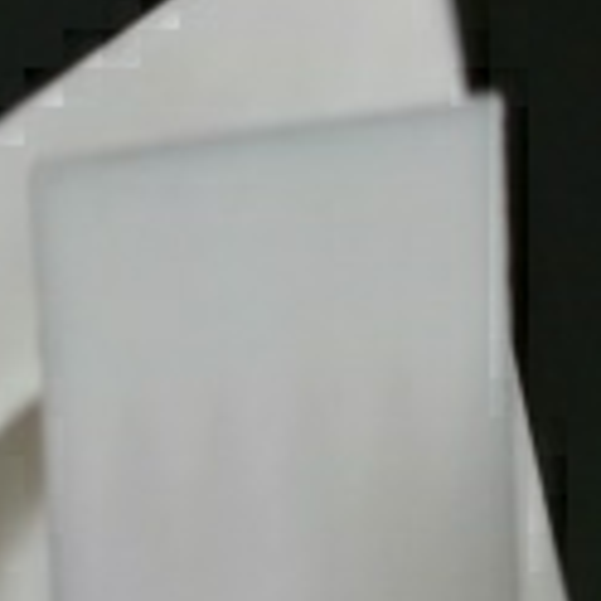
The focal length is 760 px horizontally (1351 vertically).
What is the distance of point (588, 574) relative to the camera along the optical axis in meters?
0.156

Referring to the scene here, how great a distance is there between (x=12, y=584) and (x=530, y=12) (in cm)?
11.3

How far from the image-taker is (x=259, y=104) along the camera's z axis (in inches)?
4.51

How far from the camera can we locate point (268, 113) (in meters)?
0.115

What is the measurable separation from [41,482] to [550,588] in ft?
0.290

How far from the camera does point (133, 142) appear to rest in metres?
0.113

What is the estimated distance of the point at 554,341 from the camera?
0.494 ft

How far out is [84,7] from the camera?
137mm

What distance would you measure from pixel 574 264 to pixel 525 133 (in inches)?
0.67

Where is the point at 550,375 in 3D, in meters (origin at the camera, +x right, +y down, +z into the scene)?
(0.047, 0.008, 0.151)

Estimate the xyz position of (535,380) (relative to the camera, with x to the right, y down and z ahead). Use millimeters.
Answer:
(44, 9, 151)

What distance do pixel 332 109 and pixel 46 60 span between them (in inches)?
2.22

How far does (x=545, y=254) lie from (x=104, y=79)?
0.084 meters

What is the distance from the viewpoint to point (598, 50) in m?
0.145

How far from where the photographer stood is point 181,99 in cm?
11.3

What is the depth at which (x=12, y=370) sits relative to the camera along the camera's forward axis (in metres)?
0.115

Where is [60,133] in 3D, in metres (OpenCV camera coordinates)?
(-0.036, -0.014, 0.111)
